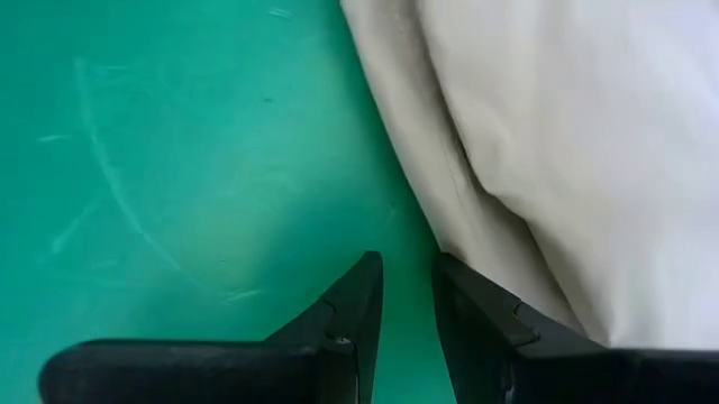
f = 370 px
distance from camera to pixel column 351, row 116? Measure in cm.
About 10.9 cm from the camera.
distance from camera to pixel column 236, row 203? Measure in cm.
About 10.4 cm from the camera.
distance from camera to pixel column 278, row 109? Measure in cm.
About 10.6 cm from the camera.
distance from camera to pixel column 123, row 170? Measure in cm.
About 10.0 cm from the camera.
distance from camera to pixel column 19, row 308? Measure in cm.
About 9.4 cm from the camera.
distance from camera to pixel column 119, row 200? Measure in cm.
About 10.0 cm from the camera.
